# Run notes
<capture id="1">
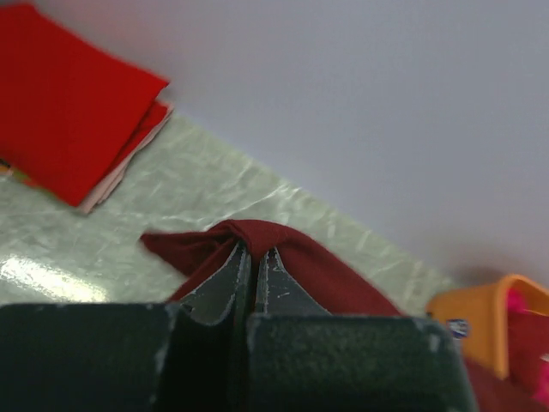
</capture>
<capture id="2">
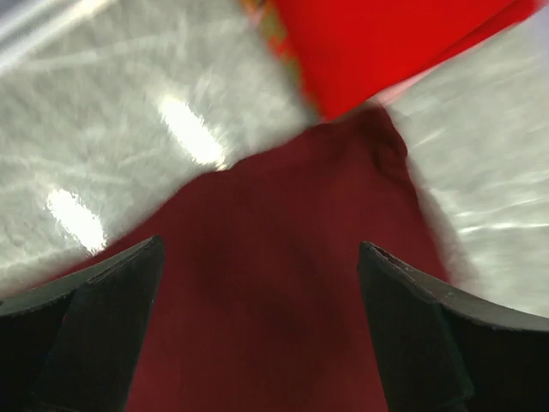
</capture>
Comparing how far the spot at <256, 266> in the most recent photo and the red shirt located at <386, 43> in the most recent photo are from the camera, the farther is the spot at <256, 266> in the most recent photo.
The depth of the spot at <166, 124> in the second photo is 254mm.
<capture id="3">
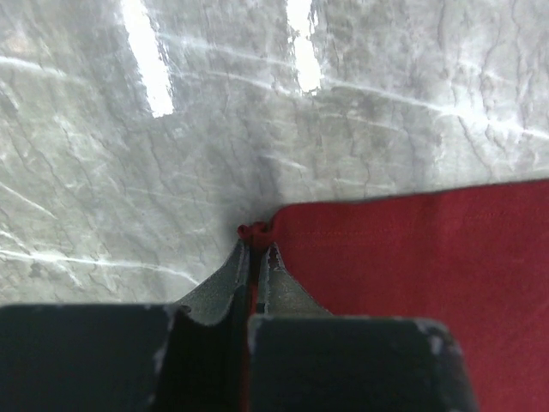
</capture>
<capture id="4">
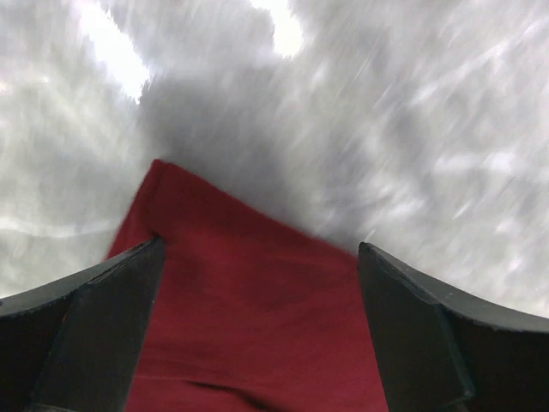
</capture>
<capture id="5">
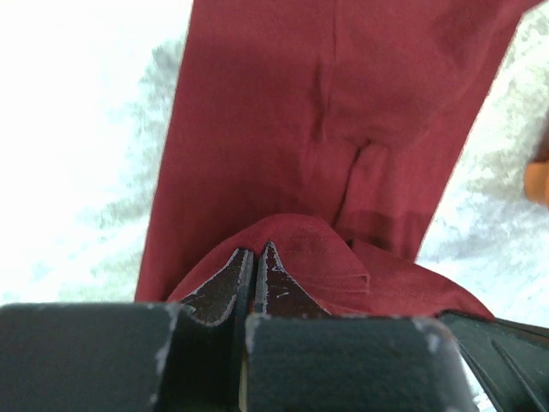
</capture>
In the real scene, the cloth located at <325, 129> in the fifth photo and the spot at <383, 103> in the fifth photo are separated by 40mm, point to point.
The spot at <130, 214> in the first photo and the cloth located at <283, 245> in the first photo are 368mm apart.
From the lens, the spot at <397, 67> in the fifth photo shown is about 204mm away.
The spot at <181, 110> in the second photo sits 255mm from the camera.
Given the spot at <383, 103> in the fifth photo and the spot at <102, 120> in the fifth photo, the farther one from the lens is the spot at <383, 103> in the fifth photo.
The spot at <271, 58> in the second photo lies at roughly 267mm from the camera.
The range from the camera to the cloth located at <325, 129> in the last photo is 222mm.
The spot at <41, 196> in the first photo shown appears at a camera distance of 430mm.
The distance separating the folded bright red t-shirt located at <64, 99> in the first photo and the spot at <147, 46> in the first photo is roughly 135mm.
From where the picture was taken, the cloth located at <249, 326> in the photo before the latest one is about 190mm away.
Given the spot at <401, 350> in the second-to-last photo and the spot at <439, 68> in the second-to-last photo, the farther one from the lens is the spot at <439, 68> in the second-to-last photo.
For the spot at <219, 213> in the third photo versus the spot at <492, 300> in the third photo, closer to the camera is the spot at <219, 213> in the third photo.
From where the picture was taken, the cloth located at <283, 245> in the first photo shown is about 172mm away.
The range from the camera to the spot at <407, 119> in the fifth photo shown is 222mm.
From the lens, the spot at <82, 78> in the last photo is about 163mm away.
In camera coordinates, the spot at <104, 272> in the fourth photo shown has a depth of 102mm.
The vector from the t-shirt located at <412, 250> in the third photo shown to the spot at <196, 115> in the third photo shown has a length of 114mm.
